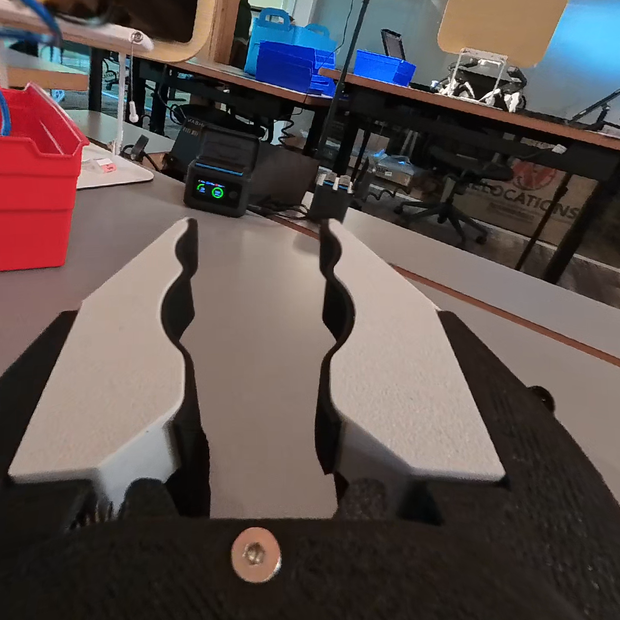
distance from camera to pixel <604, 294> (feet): 9.8
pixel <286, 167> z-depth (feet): 2.0
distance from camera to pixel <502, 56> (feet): 4.6
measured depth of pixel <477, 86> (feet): 6.0
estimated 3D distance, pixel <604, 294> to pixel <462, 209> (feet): 4.2
